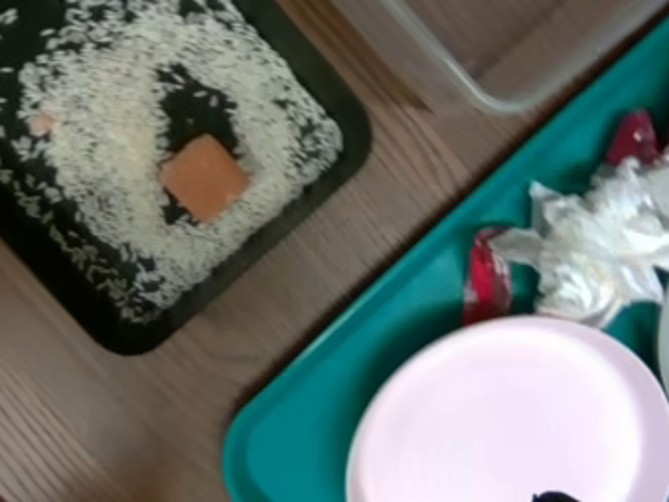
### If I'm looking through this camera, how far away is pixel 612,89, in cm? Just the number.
39.1

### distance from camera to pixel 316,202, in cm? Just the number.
37.2

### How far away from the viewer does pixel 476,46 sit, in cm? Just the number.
38.3

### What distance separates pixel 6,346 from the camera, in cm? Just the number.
35.8

